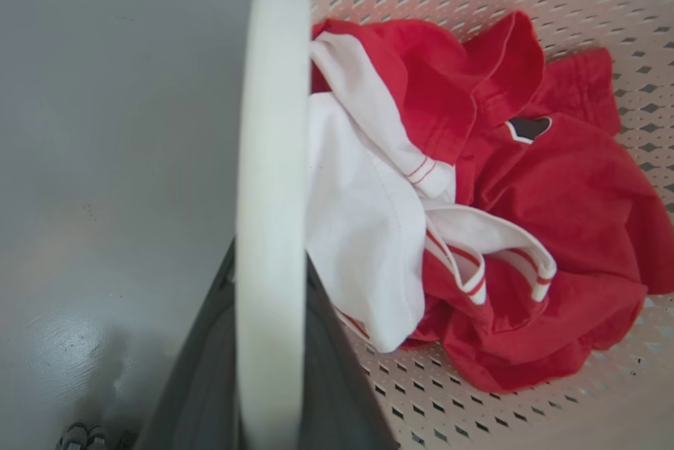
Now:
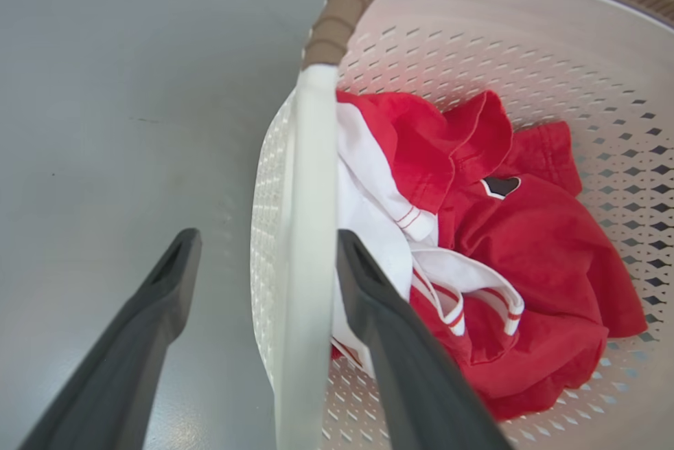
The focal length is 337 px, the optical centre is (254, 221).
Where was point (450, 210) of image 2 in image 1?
[470, 159]
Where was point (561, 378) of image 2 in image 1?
[590, 340]
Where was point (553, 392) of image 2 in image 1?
[580, 355]
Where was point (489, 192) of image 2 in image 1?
[515, 136]
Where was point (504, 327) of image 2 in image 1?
[532, 292]
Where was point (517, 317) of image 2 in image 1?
[547, 282]
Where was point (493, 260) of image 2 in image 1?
[517, 213]
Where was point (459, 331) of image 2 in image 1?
[480, 299]
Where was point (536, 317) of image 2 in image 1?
[566, 277]
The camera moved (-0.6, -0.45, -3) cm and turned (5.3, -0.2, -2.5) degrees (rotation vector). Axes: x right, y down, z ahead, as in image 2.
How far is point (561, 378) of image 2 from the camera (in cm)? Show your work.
In image 1: (590, 340)
Lens distortion: too large to triangulate
Estimated depth: about 19.5 cm
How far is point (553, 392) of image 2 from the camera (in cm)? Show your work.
In image 1: (580, 355)
Lens distortion: too large to triangulate
Estimated depth: about 19.4 cm
